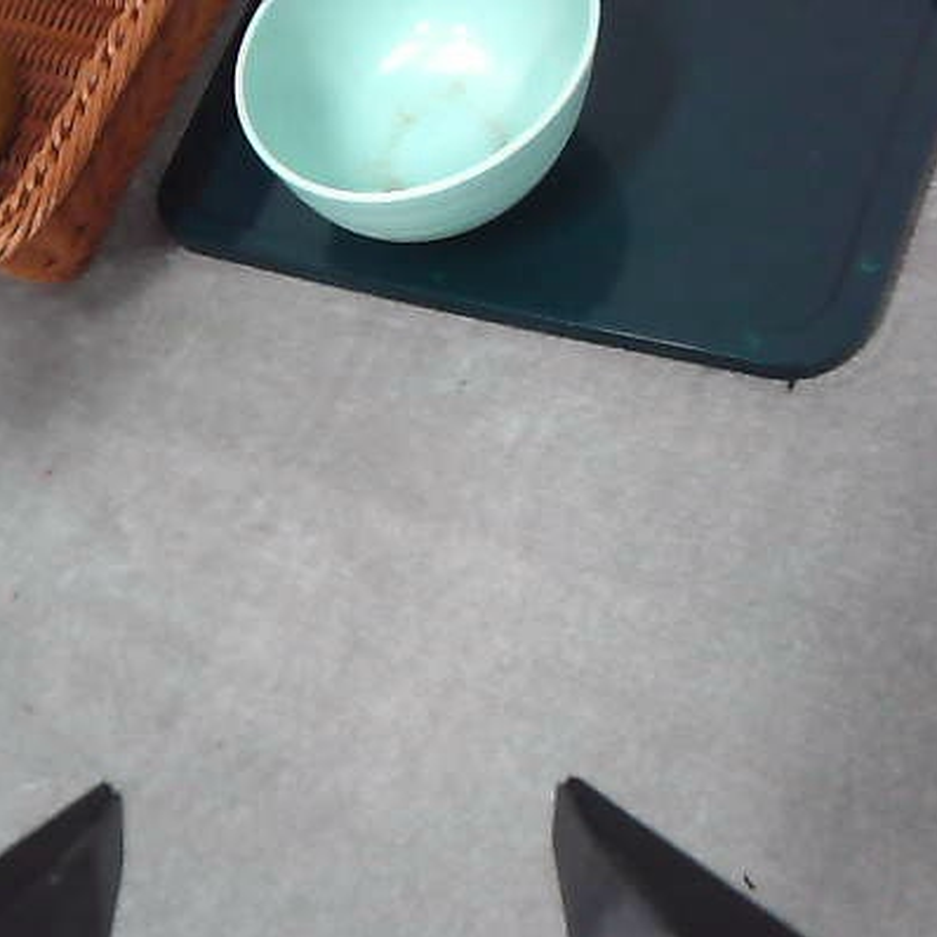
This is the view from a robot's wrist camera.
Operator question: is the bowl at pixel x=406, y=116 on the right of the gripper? yes
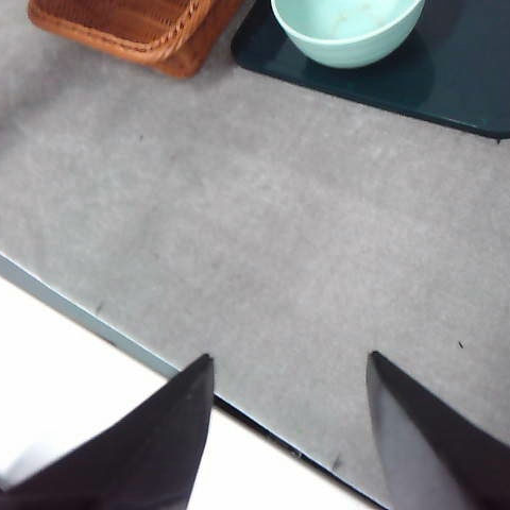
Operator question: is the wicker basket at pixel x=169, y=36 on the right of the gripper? no
